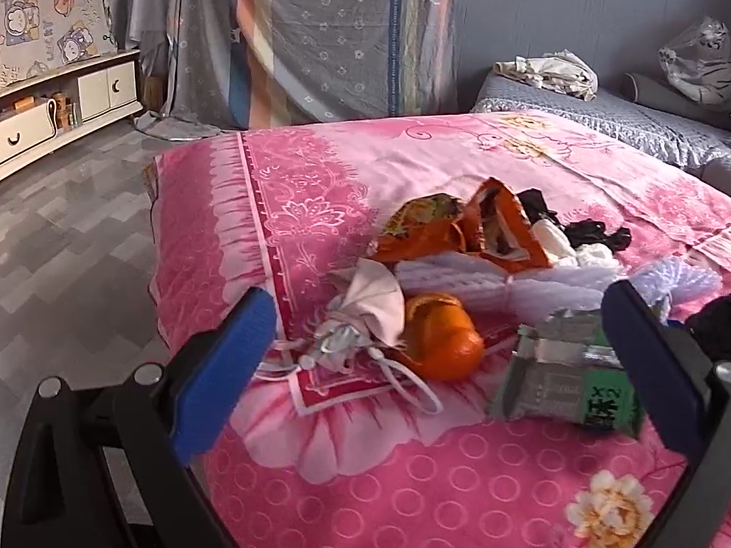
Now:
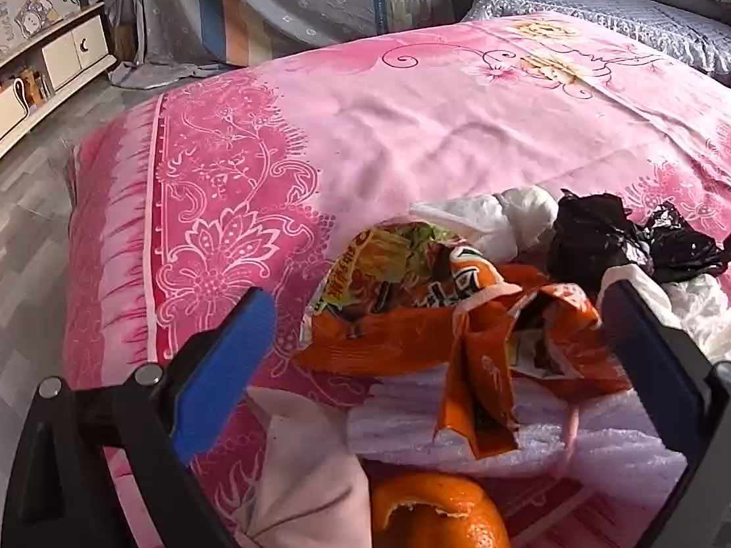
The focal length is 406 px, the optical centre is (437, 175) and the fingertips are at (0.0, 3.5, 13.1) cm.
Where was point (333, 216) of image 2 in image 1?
[377, 209]
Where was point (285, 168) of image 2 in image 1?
[346, 183]
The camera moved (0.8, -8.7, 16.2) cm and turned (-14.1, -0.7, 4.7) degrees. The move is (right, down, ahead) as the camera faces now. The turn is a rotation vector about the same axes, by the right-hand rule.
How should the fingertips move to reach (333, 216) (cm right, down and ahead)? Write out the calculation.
Same point in image 1: (377, 209)
Lens distortion: small
Without the rotation = (377, 209) rotated by (14.1, 0.7, -4.7) degrees = (380, 113)
Disparity in y = 113 - 216 = -103 px
Pixels from centre = 113 - 175 = -62 px
Depth = (focal length * move down - pixels from centre * move ahead) / disparity = (406 * (-8.7) - (-62) * 16.2) / (-103) = (-3532.2 - (-1004.4)) / (-103) = -2527.8 / (-103) = 24.5 cm
Right of the camera ~ -6.5 cm
Down from the camera ~ 2.6 cm
Offset = (right, down, depth) - fingertips = (-6.5, 2.6, 24.5) - (0.0, 3.5, 13.1) = (-6.5, -0.9, 11.4) cm
Would closing now pinch that exact spot? no
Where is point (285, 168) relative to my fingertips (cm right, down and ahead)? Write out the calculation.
Same point in image 1: (346, 183)
Lens distortion: small
Without the rotation = (346, 183) rotated by (14.1, 0.7, -4.7) degrees = (346, 89)
Disparity in y = 89 - 168 = -79 px
Pixels from centre = 89 - 175 = -86 px
Depth = (focal length * move down - pixels from centre * move ahead) / disparity = (406 * (-8.7) - (-86) * 16.2) / (-79) = (-3532.2 - (-1393.2)) / (-79) = -2139 / (-79) = 27.1 cm
Right of the camera ~ -10.7 cm
Down from the camera ~ -0.5 cm
Offset = (right, down, depth) - fingertips = (-10.7, -0.5, 27.1) - (0.0, 3.5, 13.1) = (-10.7, -4.0, 14.0) cm
Would closing now pinch that exact spot? no
